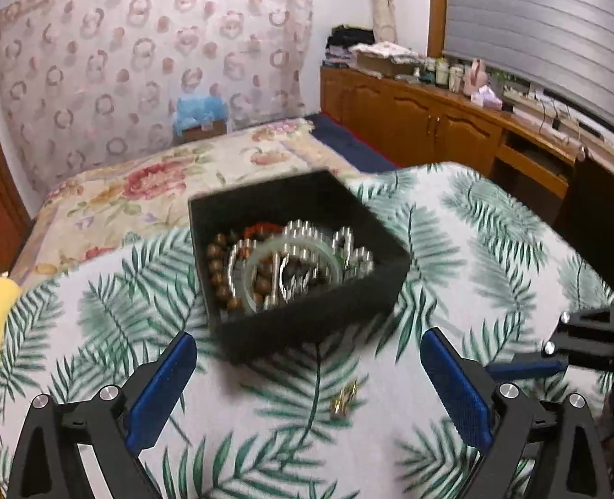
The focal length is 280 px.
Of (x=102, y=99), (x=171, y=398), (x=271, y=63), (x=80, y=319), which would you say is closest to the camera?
(x=171, y=398)

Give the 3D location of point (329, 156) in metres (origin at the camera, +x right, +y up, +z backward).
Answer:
(0.087, 0.366, -1.063)

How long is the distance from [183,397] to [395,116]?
1718mm

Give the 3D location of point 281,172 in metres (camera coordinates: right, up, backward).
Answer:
(-0.087, 0.265, -0.952)

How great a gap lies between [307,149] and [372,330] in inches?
40.97

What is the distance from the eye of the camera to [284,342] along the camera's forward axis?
0.173 meters

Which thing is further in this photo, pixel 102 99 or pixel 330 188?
pixel 102 99

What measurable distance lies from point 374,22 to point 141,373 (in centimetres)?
232.6

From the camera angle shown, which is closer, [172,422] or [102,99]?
[172,422]

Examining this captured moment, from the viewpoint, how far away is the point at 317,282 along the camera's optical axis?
0.692 ft

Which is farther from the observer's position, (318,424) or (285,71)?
(285,71)

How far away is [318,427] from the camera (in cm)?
14.3

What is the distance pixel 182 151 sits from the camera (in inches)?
43.94

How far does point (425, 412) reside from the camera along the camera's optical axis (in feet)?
0.478

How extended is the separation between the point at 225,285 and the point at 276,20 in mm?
2081

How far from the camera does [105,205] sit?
830 mm

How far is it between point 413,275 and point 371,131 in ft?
5.664

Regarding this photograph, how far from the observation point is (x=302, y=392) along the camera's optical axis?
6.31 inches

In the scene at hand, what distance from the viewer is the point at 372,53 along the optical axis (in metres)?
1.374

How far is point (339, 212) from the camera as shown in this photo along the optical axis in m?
0.246

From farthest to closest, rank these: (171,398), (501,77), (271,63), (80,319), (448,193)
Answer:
(271,63), (501,77), (448,193), (80,319), (171,398)

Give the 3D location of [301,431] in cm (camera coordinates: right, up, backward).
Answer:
(-0.3, -10.7, -14.1)

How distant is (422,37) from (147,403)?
2203 mm
